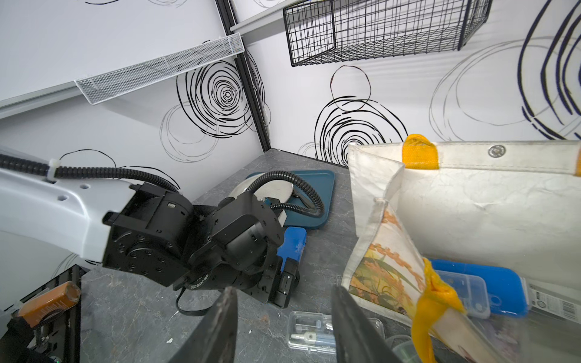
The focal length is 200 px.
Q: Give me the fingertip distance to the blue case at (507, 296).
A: ~11.7 inches
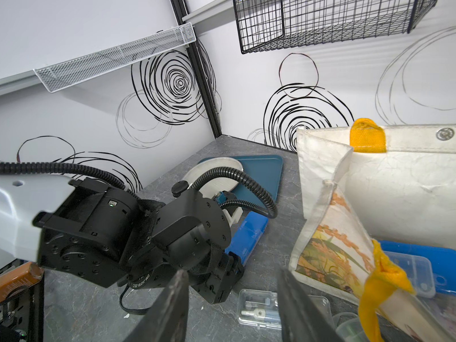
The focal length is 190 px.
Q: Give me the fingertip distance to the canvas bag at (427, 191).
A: ~10.6 inches
